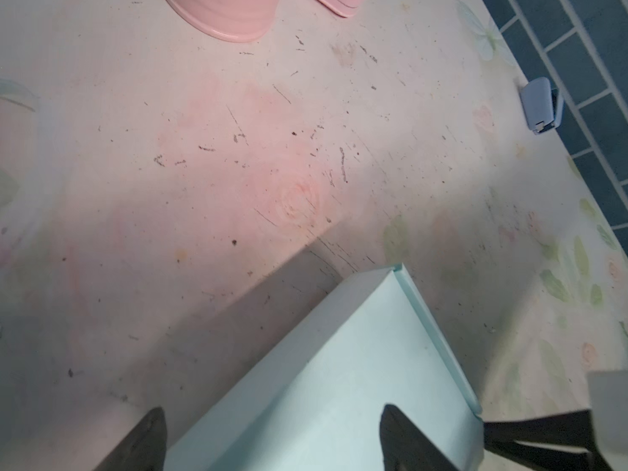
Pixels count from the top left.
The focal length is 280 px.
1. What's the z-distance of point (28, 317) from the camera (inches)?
4.4 inches
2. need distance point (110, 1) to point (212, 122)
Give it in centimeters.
9.3 centimeters
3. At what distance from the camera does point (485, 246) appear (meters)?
0.310 meters
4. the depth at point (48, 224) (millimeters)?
124 millimeters
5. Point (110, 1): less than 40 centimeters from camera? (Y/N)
Y
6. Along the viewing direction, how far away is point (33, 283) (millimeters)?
115 millimeters
